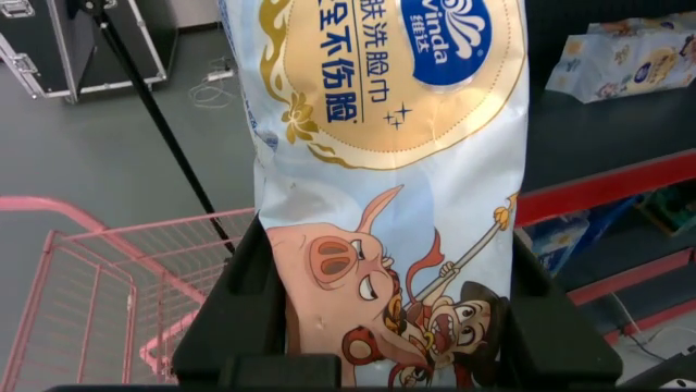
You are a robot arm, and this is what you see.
Please report the distance between the lens and the point at (146, 20).
Answer:
The point at (146, 20) is at a depth of 210 cm.
How much distance separates the camera from the point at (201, 22)?
Answer:
The depth of the point at (201, 22) is 287 cm.
Distance between the point at (201, 22) and the point at (632, 44) please
Answer:
A straight line from the point at (201, 22) to the point at (632, 44) would be 307 cm long.
Which is further off, the point at (89, 147) or the point at (632, 44)?
Answer:
Of the point at (89, 147) and the point at (632, 44), the one with the larger depth is the point at (89, 147).
